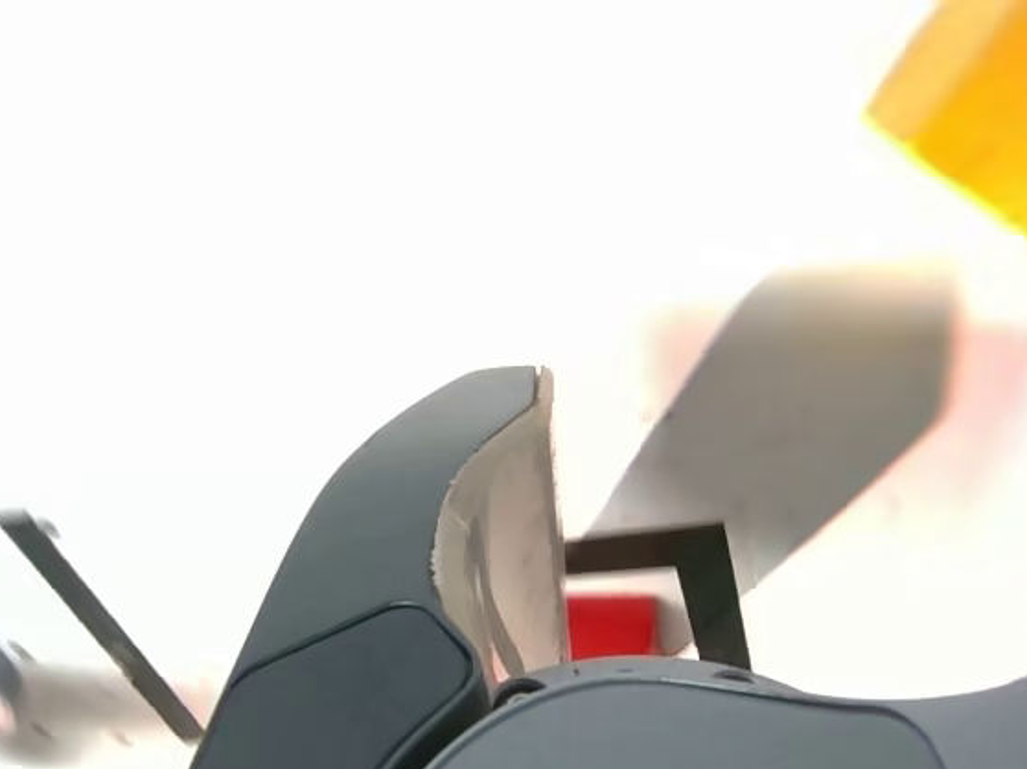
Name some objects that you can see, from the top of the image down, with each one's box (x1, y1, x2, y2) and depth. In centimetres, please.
black metal strip: [565, 524, 751, 670], 23.6 cm
red block: [567, 594, 661, 660], 25.8 cm

